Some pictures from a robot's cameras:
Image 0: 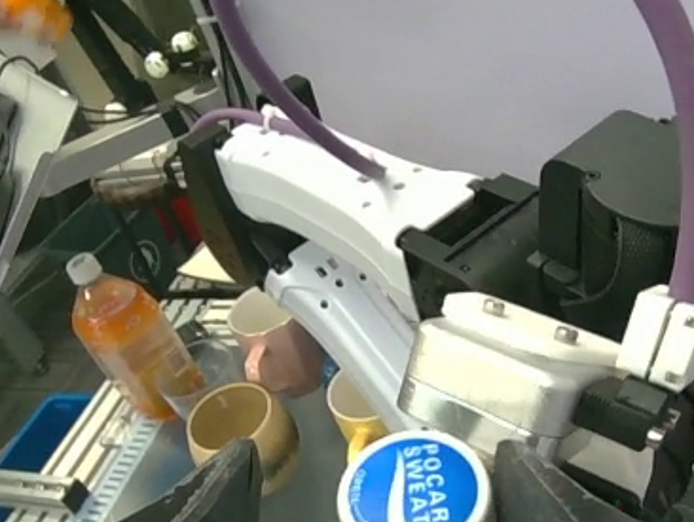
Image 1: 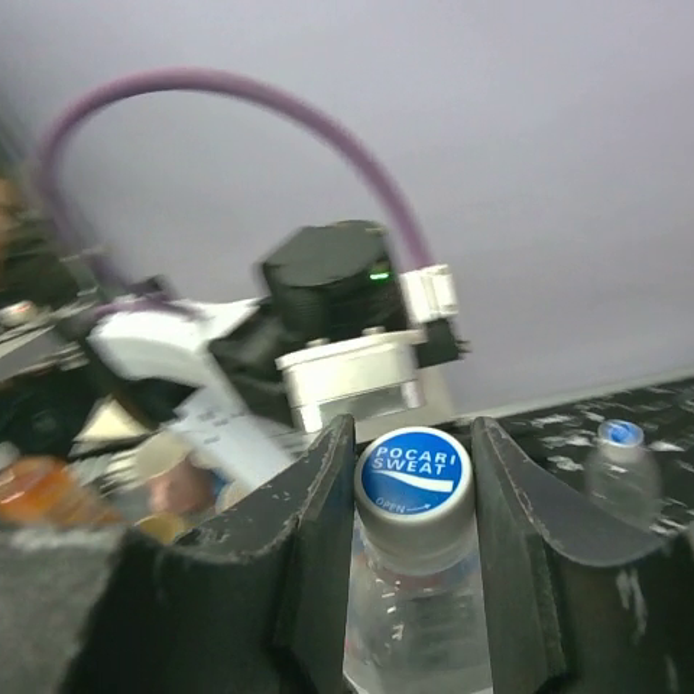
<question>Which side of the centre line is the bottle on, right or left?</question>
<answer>Right</answer>
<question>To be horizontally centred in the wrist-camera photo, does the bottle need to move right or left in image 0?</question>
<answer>Right</answer>
